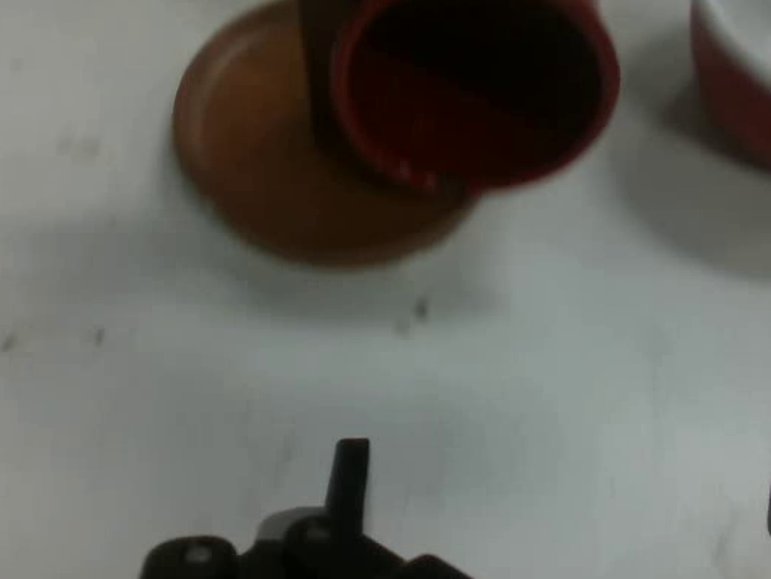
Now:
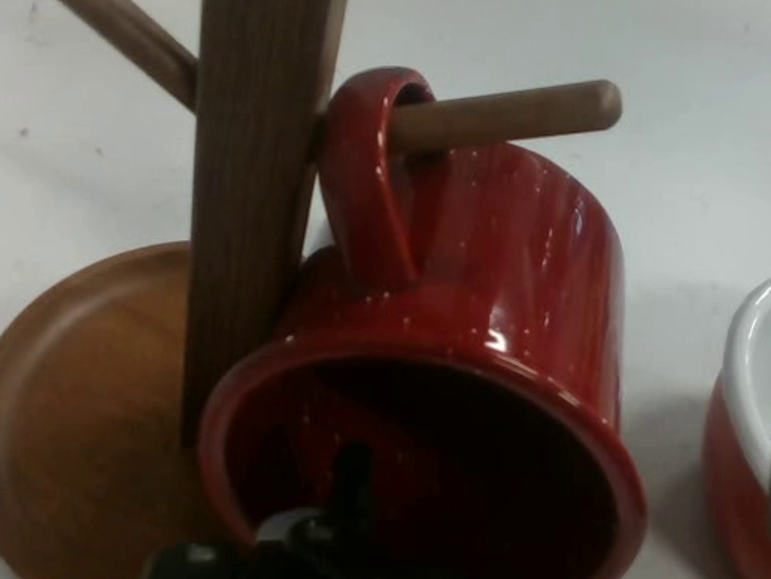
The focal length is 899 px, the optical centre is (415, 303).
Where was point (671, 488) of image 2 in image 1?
[677, 94]
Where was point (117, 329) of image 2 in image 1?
[251, 67]
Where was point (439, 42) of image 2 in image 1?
out of view
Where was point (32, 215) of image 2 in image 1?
[164, 6]
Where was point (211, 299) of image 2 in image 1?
[317, 0]
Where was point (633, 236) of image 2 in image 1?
out of view
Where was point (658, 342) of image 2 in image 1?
out of view
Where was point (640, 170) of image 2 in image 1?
out of view
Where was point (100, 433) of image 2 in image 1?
[263, 135]
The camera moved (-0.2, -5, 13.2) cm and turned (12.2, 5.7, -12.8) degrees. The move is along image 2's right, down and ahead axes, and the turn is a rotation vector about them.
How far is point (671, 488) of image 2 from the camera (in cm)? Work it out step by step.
Same point in image 1: (677, 94)
Lens distortion: small
With the camera's turn undone = (677, 94) rotated by (-12.2, -5.7, 12.8) degrees = (596, 341)
Parallax in y = 341 - 488 = -147 px
Pixels from centre = 341 - 303 = 38 px
Depth = (focal length * move down - pixels from centre * move ahead) / parallax = (899 * (-5) - 38 * 13.2) / (-147) = (-4495 - 501.6) / (-147) = -4996.6 / (-147) = 34.0 cm
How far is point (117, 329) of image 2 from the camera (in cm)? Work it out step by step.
Same point in image 1: (251, 67)
Lens distortion: small
With the camera's turn undone = (251, 67) rotated by (-12.2, -5.7, 12.8) degrees = (200, 220)
Parallax in y = 220 - 329 = -109 px
Pixels from centre = 220 - 303 = -83 px
Depth = (focal length * move down - pixels from centre * move ahead) / parallax = (899 * (-5) - (-83) * 13.2) / (-109) = (-4495 - (-1095.6)) / (-109) = -3399.4 / (-109) = 31.2 cm
